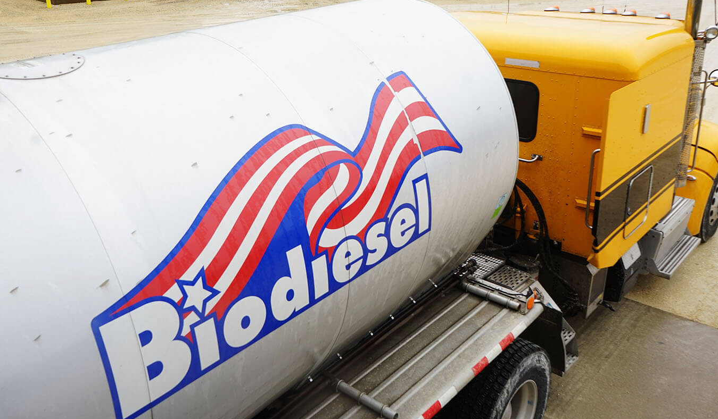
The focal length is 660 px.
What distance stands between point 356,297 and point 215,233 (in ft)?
3.38

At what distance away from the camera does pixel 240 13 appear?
912 inches

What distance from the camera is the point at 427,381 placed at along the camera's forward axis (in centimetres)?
392

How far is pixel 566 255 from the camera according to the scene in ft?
18.8

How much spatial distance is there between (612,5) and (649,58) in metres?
22.0

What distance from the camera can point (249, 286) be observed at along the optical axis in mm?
2867

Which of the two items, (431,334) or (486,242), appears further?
(486,242)

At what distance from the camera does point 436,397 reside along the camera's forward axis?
380 centimetres

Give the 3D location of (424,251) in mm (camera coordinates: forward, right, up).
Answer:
(4007, 397, -255)

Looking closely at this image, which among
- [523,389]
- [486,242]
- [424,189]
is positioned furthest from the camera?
[486,242]

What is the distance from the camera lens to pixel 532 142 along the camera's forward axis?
5593mm

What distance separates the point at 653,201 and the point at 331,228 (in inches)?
171

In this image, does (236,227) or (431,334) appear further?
(431,334)

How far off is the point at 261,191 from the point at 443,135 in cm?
141

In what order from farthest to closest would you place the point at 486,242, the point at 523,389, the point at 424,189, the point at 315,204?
the point at 486,242, the point at 523,389, the point at 424,189, the point at 315,204

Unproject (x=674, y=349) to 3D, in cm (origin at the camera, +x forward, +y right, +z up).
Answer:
(656, 307, -136)

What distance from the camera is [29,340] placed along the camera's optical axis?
7.31ft

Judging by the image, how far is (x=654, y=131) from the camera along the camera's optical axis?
586cm

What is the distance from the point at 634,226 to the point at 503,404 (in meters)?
2.50

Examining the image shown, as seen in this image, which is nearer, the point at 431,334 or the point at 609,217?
the point at 431,334

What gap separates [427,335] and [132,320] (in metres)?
2.29

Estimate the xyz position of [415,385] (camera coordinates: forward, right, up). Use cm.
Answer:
(389, 33, -103)

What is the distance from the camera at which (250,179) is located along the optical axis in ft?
9.72
